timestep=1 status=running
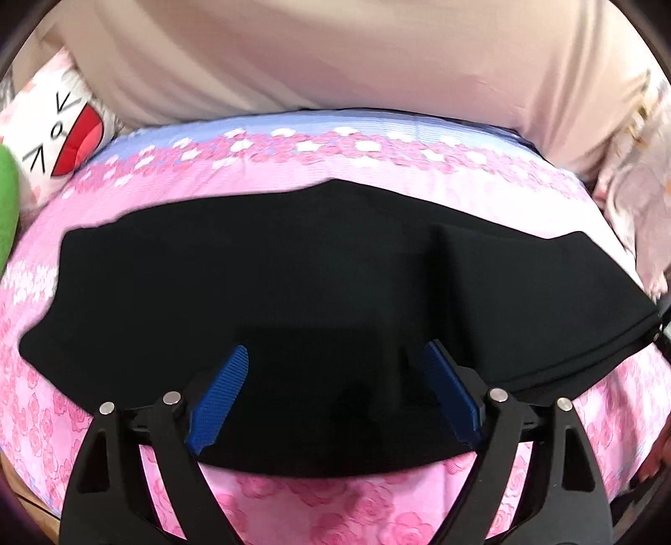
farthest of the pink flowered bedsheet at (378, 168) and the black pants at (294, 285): The pink flowered bedsheet
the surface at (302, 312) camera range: 17 centimetres
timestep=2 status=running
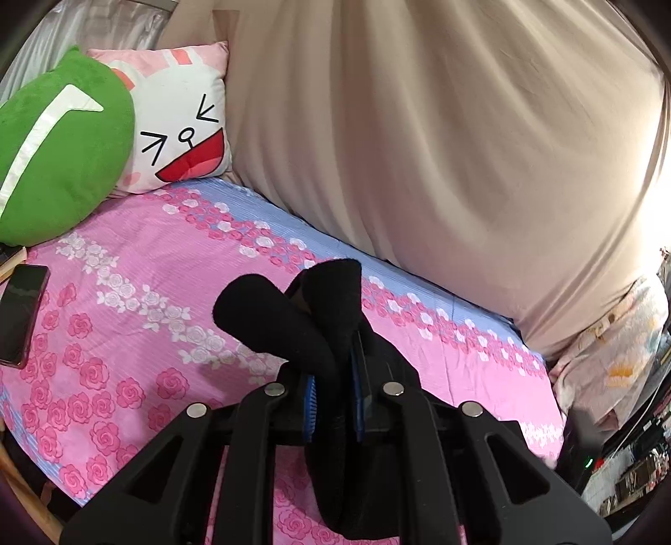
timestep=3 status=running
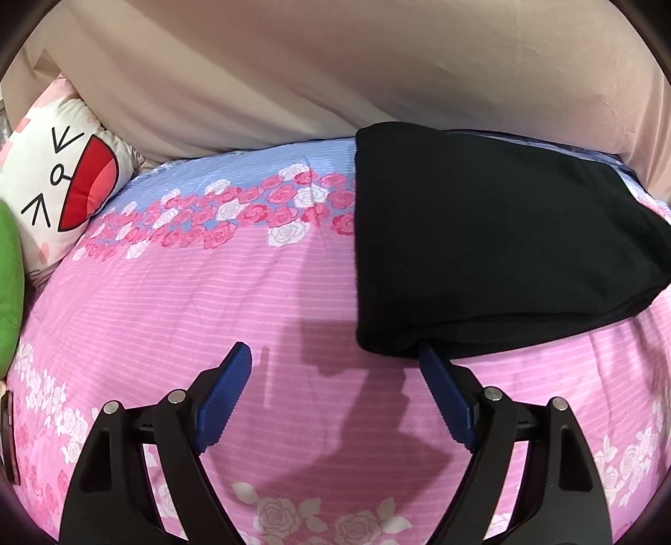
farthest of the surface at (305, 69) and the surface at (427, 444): The surface at (305, 69)
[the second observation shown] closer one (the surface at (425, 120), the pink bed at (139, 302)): The pink bed at (139, 302)
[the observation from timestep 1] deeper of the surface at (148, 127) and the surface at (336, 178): The surface at (148, 127)
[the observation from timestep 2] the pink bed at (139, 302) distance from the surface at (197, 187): 39 centimetres
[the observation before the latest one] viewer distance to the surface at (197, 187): 56 centimetres
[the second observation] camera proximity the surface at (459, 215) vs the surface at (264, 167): The surface at (459, 215)
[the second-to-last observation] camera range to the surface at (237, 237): 49 centimetres
